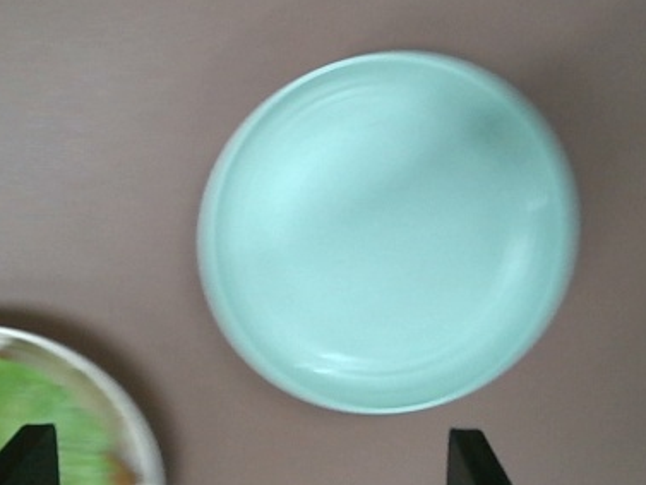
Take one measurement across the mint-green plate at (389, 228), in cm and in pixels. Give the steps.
Physical span ≈ 20.0 cm
Opposite edges: (388, 52), (388, 412)
Span in the image = 412 − 52 = 360 px
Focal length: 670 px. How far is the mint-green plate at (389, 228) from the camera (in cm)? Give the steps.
Distance from the camera = focal length × physical span / span in the image = 670 × 20.0 / 360 = 37.2 cm
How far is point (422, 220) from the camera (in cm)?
37.5
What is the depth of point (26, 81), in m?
0.358
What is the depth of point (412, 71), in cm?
34.4
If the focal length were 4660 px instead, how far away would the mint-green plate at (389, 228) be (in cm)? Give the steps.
Distance from the camera = focal length × physical span / span in the image = 4660 × 20.0 / 360 = 258.9 cm
